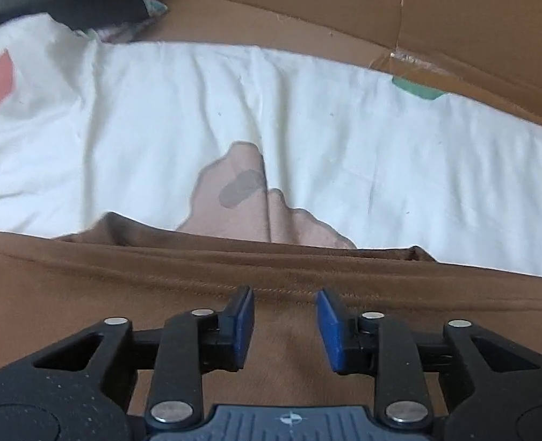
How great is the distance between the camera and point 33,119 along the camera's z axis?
31.7cm

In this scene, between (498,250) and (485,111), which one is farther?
(485,111)

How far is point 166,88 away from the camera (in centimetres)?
32.1

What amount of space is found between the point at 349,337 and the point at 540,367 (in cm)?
4.8

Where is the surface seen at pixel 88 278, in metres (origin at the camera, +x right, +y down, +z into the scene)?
(-0.118, 0.038, 0.236)

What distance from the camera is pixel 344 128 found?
278 millimetres

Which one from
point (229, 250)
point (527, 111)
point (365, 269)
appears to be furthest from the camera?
point (527, 111)

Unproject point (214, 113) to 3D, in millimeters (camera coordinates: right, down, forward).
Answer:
(-44, -82, 298)

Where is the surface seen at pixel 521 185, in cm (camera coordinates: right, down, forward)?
(17.6, -2.3, 23.9)

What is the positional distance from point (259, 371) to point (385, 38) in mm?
316

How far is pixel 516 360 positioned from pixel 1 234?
334 millimetres

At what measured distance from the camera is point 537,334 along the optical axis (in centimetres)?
17.9

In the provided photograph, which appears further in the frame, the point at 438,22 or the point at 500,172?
the point at 438,22

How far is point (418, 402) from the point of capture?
6.0 cm

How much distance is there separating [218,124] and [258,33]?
0.541 ft

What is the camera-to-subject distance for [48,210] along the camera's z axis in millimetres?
279

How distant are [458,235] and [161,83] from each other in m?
0.27

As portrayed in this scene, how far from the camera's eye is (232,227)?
25.3 cm

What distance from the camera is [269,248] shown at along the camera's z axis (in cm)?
23.8

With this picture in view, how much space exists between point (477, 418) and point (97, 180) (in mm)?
292

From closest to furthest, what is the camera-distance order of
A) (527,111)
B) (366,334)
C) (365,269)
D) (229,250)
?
(366,334) < (365,269) < (229,250) < (527,111)

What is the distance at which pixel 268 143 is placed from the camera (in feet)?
0.91

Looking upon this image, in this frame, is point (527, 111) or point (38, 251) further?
point (527, 111)
